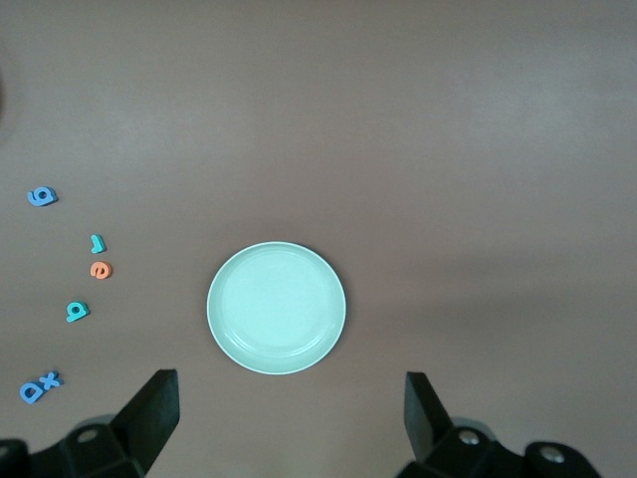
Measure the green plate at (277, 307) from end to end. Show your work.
True size ≈ 20.1 cm
Edge pixels: (206, 308), (346, 308)
Size in the image = 346 - 206 = 140 px
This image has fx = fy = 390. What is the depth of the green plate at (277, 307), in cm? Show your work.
Distance from the camera = focal length · true size / size in the image = 390 · 20.1 / 140 = 56.0 cm
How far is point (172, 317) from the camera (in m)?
0.578
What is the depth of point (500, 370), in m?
0.600
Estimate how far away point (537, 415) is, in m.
0.612
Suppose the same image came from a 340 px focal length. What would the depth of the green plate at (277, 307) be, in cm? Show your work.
Distance from the camera = focal length · true size / size in the image = 340 · 20.1 / 140 = 48.8 cm
